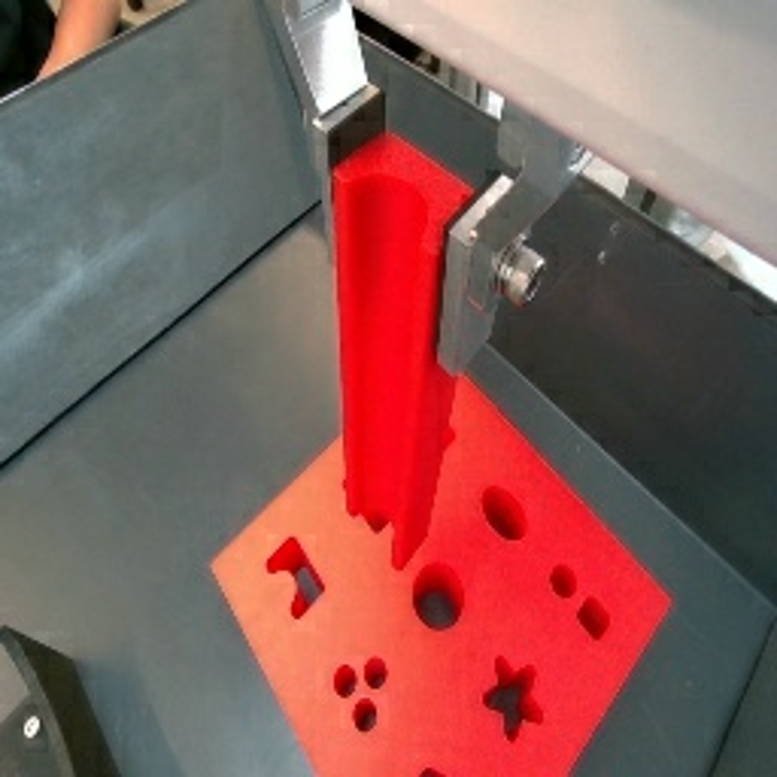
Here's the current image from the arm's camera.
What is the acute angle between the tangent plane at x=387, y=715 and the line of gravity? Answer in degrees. 89
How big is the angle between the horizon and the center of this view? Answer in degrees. 56
